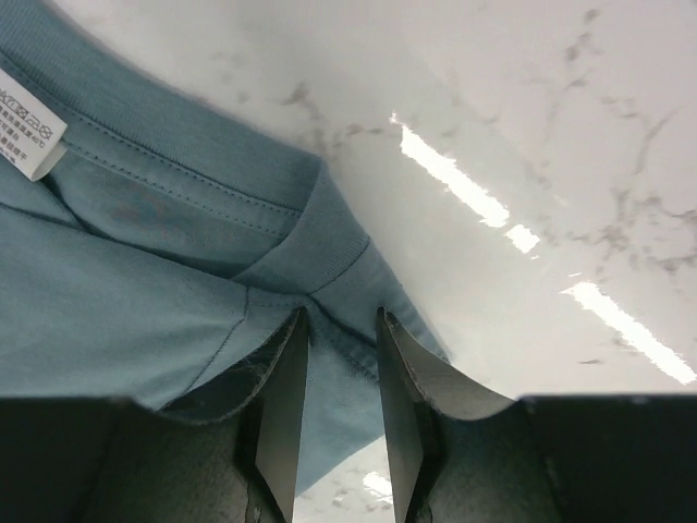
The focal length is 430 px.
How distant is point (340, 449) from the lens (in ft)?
0.607

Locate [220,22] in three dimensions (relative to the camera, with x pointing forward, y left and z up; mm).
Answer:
(118, 35, 67)

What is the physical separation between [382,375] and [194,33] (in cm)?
11.4

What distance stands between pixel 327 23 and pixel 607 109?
89 mm

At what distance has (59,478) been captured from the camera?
0.100 ft

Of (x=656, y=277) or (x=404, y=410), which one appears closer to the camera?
(x=404, y=410)

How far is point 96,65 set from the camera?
12.1 cm

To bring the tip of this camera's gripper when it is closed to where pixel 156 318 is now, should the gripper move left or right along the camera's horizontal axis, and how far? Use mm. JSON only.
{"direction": "left", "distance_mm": 68}

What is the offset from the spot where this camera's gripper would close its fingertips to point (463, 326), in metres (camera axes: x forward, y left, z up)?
(0.010, -0.046, -0.003)

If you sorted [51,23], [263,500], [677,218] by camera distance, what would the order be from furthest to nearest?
[677,218]
[51,23]
[263,500]

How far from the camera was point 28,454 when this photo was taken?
0.032m

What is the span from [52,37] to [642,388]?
24.2 centimetres

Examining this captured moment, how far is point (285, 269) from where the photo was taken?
148 mm

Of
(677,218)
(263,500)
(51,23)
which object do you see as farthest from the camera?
(677,218)

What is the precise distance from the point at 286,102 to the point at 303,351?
0.246 ft

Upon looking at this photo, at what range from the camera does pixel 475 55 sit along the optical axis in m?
0.123

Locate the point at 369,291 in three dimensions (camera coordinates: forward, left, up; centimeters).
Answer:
(15.2, -0.8, -1.0)

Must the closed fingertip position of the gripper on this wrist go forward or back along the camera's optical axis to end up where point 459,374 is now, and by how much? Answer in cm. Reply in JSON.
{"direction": "back", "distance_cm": 5.8}

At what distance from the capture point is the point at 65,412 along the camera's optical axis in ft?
0.111

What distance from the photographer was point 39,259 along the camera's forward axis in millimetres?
147

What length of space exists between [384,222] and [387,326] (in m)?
0.036

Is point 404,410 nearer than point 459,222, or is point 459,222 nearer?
point 404,410

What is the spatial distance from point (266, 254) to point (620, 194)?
0.121 metres

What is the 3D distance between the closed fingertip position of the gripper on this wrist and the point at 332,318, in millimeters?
11

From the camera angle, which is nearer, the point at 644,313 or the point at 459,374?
the point at 459,374

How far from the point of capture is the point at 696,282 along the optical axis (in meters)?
0.156

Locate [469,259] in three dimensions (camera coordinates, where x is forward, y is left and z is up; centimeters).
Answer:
(14.8, -4.3, 0.1)
